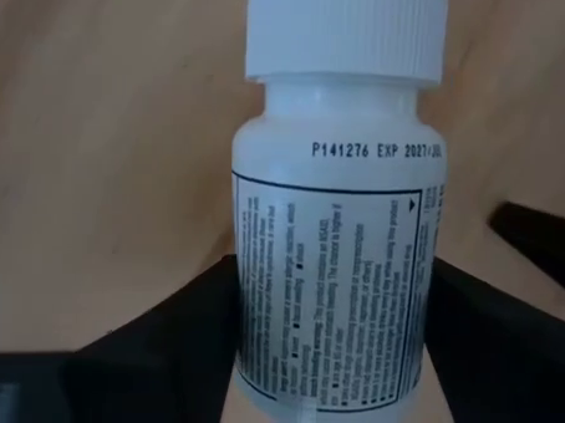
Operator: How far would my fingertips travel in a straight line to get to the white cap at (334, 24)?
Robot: 64 millimetres
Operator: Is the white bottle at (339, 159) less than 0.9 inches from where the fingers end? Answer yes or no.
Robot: no
